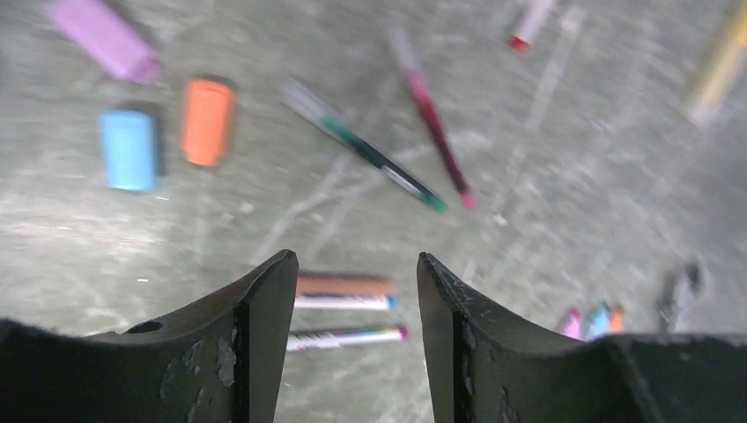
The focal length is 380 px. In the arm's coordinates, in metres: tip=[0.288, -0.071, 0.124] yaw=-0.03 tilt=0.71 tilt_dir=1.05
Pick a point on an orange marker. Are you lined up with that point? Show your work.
Orange marker: at (209, 96)
Spot straight below the gripper: (297, 195)
Gap right in the image ≈ -0.049 m
Gap up in the image ≈ 0.063 m
Image right, in the arm's axes = (cos(yaw), sin(yaw)) = (cos(-0.03), sin(-0.03)) = (1.000, -0.030)
Image up, in the arm's axes = (-sin(yaw), cos(yaw)) = (0.030, 1.000)
Move = gap right × image right + gap up × image up = -0.049 × (1.000, -0.030) + 0.063 × (0.030, 1.000) = (-0.047, 0.064) m
Target = tip + move = (0.288, -0.071) + (-0.047, 0.064) = (0.241, -0.007) m
Distance to move = √((-0.047)² + 0.064²) = 0.079 m
Lined up (within 0.02 m)? 0.079 ≥ 0.02, so no
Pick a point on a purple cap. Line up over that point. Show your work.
Purple cap: at (84, 18)
Spot straight below the gripper: (297, 195)
Gap right in the image ≈ -0.100 m
Gap up in the image ≈ 0.096 m
Image right, in the arm's axes = (cos(yaw), sin(yaw)) = (cos(-0.03), sin(-0.03)) = (1.000, -0.030)
Image up, in the arm's axes = (-sin(yaw), cos(yaw)) = (0.030, 1.000)
Move = gap right × image right + gap up × image up = -0.100 × (1.000, -0.030) + 0.096 × (0.030, 1.000) = (-0.097, 0.099) m
Target = tip + move = (0.288, -0.071) + (-0.097, 0.099) = (0.191, 0.028) m
Distance to move = √((-0.097)² + 0.099²) = 0.139 m
Lined up to begin with (within 0.02 m)? 0.139 ≥ 0.02, so no
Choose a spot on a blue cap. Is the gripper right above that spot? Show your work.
Blue cap: at (128, 138)
Spot straight below the gripper: (297, 195)
Gap right in the image ≈ -0.090 m
Gap up in the image ≈ 0.040 m
Image right, in the arm's axes = (cos(yaw), sin(yaw)) = (cos(-0.03), sin(-0.03)) = (1.000, -0.030)
Image up, in the arm's axes = (-sin(yaw), cos(yaw)) = (0.030, 1.000)
Move = gap right × image right + gap up × image up = -0.090 × (1.000, -0.030) + 0.040 × (0.030, 1.000) = (-0.089, 0.043) m
Target = tip + move = (0.288, -0.071) + (-0.089, 0.043) = (0.199, -0.028) m
Distance to move = √((-0.089)² + 0.043²) = 0.099 m
Lined up (within 0.02 m)? 0.099 ≥ 0.02, so no
